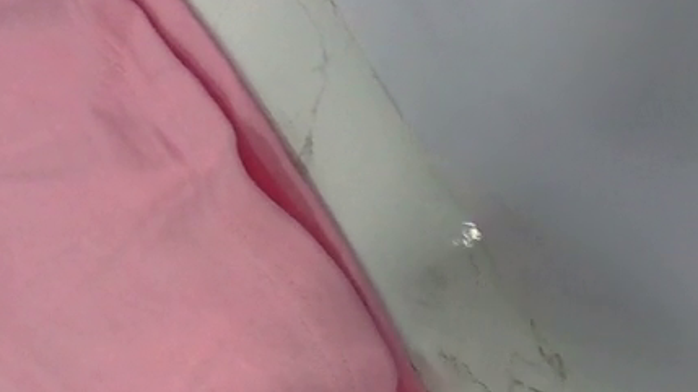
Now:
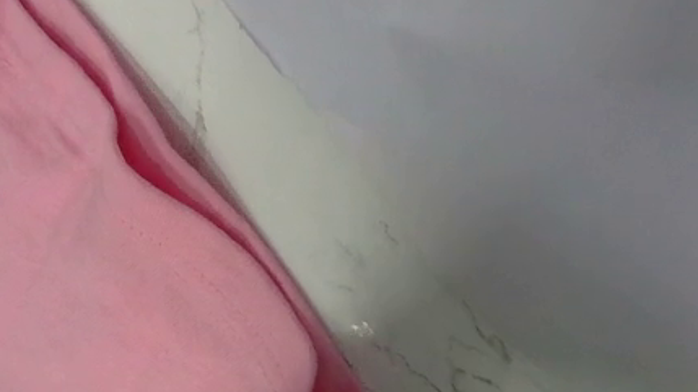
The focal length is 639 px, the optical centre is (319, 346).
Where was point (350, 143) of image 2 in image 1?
[451, 183]
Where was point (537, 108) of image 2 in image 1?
[622, 177]
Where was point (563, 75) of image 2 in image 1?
[648, 155]
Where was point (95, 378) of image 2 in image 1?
[150, 361]
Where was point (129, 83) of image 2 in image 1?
[249, 106]
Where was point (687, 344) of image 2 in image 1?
out of view
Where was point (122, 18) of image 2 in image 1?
[251, 49]
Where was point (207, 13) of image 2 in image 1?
[336, 58]
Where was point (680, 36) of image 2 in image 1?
out of view
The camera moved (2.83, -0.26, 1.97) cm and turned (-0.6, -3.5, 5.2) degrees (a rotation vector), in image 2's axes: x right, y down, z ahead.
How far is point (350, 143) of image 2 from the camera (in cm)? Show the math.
Same point in image 1: (451, 183)
Lens distortion: small
Without the rotation = (451, 183) rotated by (0.6, 3.5, -5.2) degrees = (477, 160)
Parallax in x = 477 - 350 = 127 px
Pixels from centre = 477 - 319 = 158 px
Depth = (focal length * move right - pixels from centre * move ahead) / parallax = (639 * 2.83 - 158 * 1.97) / 127 = (1808.37 - 311.26) / 127 = 1497.11 / 127 = 11.8 cm
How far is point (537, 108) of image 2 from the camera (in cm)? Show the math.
Same point in image 1: (622, 177)
Lens distortion: small
Without the rotation = (622, 177) rotated by (0.6, 3.5, -5.2) degrees = (655, 135)
Parallax in x = 655 - 537 = 118 px
Pixels from centre = 655 - 319 = 336 px
Depth = (focal length * move right - pixels from centre * move ahead) / parallax = (639 * 2.83 - 336 * 1.97) / 118 = (1808.37 - 661.92) / 118 = 1146.45 / 118 = 9.7 cm
